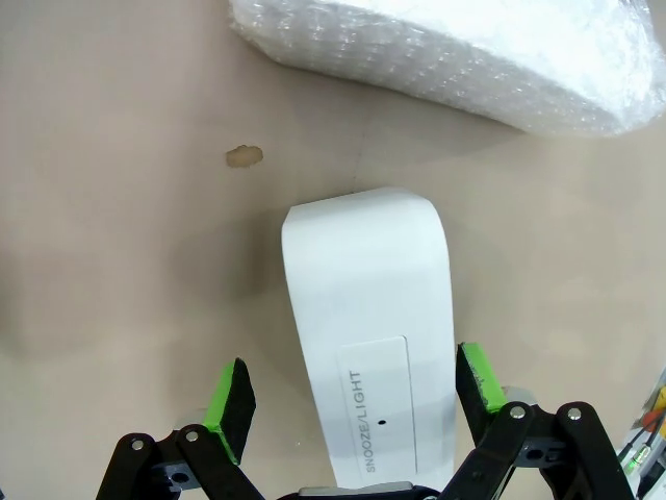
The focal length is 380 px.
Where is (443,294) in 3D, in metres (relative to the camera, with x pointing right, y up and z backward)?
(0.033, -0.012, -0.109)

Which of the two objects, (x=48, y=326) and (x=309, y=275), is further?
(x=48, y=326)

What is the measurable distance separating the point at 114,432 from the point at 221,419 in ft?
0.49

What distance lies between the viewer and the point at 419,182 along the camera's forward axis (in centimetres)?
16.9

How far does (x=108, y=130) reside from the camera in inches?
5.86

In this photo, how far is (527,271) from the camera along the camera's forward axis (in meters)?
0.19

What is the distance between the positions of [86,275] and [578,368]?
305 mm

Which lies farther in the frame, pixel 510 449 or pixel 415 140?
pixel 415 140

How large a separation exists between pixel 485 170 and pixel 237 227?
0.396 ft

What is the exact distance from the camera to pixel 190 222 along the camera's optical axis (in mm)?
164

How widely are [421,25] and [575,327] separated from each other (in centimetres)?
20.6

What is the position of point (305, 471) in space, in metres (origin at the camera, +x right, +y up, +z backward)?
(-0.017, -0.137, -0.210)

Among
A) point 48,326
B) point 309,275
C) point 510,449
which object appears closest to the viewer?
point 510,449

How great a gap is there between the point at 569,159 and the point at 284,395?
7.91 inches

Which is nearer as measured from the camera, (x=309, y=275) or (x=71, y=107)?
(x=309, y=275)

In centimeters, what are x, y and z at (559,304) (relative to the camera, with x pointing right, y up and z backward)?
(13.5, -3.0, -19.5)

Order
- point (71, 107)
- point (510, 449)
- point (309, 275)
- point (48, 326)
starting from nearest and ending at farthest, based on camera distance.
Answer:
point (510, 449) < point (309, 275) < point (71, 107) < point (48, 326)

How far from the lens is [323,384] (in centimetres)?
11.3

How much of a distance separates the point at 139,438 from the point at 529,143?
20.5cm

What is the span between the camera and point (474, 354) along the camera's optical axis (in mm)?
127

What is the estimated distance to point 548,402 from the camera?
8.49 inches

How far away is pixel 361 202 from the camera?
119 millimetres

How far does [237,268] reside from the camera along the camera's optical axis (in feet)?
0.56
